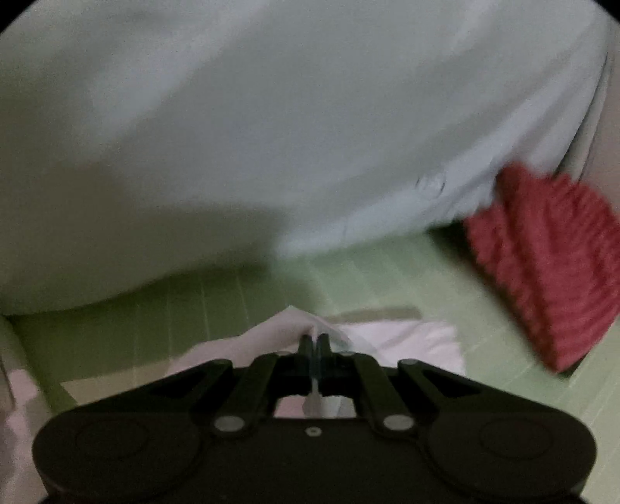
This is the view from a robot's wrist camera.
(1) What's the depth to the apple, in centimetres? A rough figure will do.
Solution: This photo doesn't show any apple.
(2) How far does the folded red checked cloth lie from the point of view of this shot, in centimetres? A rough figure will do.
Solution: Estimated at 20 cm.
